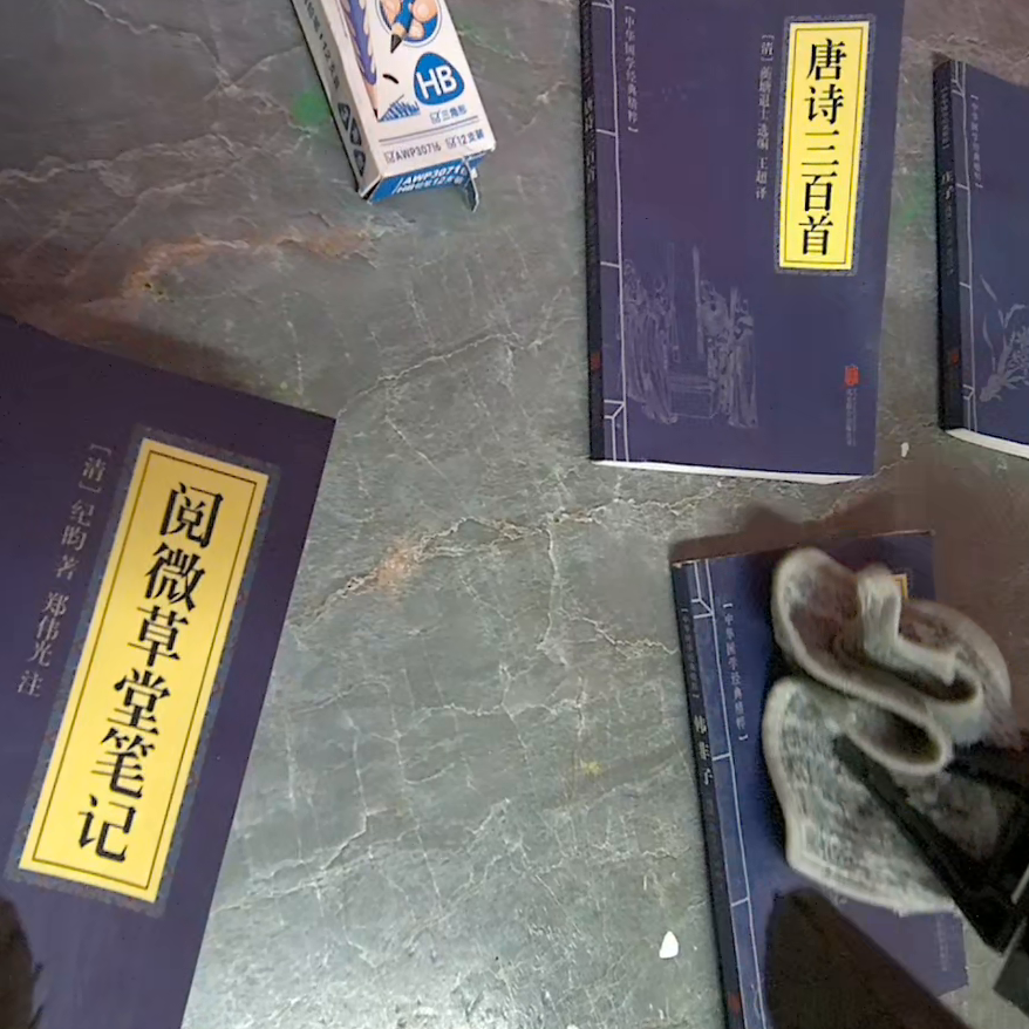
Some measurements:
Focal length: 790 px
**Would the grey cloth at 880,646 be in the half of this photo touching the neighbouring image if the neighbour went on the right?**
yes

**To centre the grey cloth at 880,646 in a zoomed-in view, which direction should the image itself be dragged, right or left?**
left

